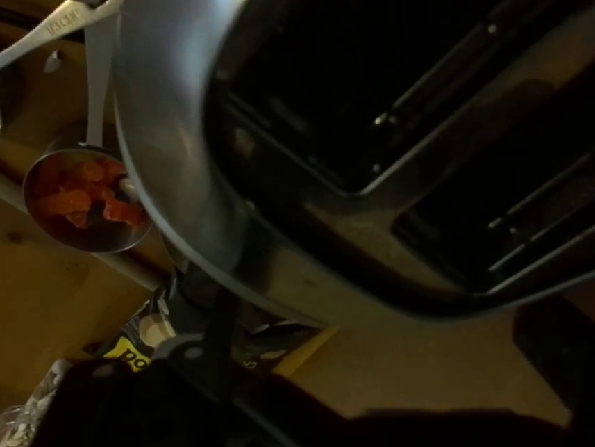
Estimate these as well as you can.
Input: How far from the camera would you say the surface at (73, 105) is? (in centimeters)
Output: The surface at (73, 105) sits about 28.1 cm away.
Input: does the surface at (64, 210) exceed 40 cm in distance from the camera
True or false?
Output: false
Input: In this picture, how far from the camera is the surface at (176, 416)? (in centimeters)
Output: Estimated at 11.2 cm.
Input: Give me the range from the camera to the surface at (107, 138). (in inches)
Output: The camera is 10.9 in from the surface at (107, 138).
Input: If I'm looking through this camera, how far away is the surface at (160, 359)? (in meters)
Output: Estimated at 0.117 m.
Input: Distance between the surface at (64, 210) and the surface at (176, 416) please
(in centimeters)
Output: The distance is about 22.1 cm.
